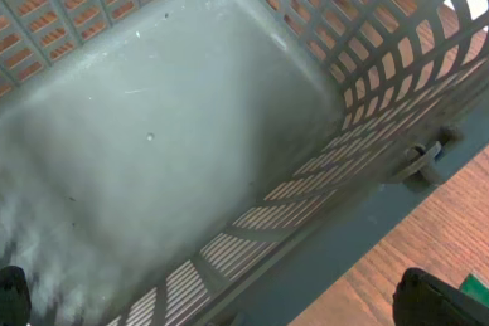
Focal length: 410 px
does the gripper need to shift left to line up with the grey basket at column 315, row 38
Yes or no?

No.

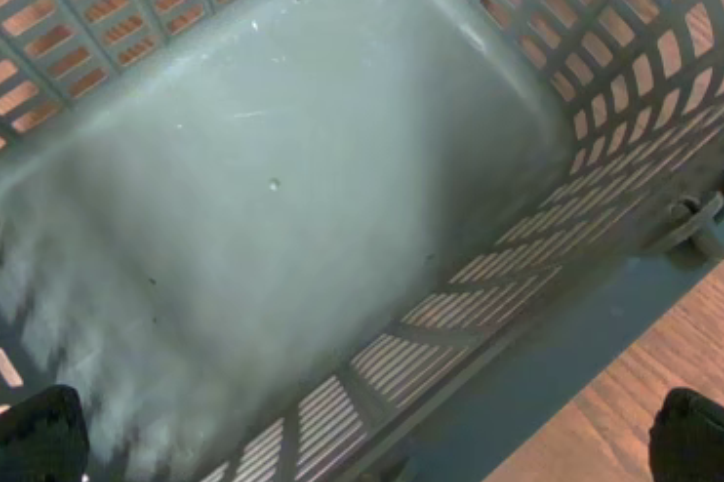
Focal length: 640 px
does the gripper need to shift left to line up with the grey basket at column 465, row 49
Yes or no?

No.

